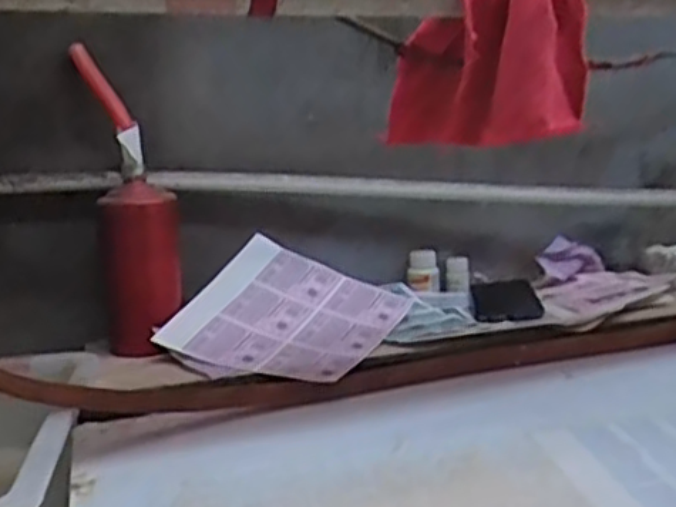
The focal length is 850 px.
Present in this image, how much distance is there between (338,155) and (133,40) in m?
0.293

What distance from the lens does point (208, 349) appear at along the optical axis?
887mm

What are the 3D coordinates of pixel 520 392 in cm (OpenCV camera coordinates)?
(17.0, 13.0, 80.3)

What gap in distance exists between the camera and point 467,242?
113.8 cm

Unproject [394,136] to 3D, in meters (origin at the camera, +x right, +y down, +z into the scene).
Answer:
(0.051, -0.106, 0.770)

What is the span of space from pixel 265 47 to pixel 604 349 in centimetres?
48.8

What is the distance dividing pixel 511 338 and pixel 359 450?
26.6cm

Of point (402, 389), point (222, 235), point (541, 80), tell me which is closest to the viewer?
point (541, 80)

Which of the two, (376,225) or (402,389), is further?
(376,225)

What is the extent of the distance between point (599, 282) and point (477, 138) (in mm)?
502

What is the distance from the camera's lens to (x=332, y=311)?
963mm

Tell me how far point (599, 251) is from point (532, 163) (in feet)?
0.810

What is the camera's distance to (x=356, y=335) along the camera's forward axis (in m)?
0.924

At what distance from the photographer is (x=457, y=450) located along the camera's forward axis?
70.1 cm

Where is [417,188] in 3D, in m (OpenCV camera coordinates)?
(0.098, -0.079, 1.052)

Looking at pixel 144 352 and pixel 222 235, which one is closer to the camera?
pixel 144 352

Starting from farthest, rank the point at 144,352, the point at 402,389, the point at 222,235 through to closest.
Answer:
the point at 222,235
the point at 144,352
the point at 402,389

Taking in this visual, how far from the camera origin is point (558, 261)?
1156mm

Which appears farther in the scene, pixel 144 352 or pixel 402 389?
pixel 144 352

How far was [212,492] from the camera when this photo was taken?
0.645 m

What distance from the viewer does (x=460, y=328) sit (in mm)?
943

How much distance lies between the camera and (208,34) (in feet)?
3.023

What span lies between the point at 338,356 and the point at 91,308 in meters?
0.305
